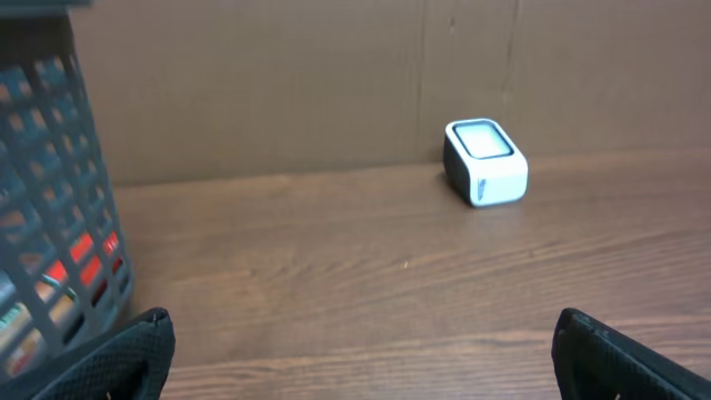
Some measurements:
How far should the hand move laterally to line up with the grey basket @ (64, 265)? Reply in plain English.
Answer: Compared with the fingertips, the grey basket @ (64, 265) sits off to the side by 194 mm left.
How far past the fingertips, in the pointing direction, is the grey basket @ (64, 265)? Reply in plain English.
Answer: The along-axis distance from the fingertips to the grey basket @ (64, 265) works out to 124 mm.
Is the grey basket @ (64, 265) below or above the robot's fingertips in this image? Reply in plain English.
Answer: The grey basket @ (64, 265) appears above the robot's fingertips in the image.
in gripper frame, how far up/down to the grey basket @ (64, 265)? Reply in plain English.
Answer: The up/down move of the end effector in its own frame that lines it up with the grey basket @ (64, 265) is 71 mm down.
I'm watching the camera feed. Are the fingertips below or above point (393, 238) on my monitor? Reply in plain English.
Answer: In the image, the fingertips are below point (393, 238).
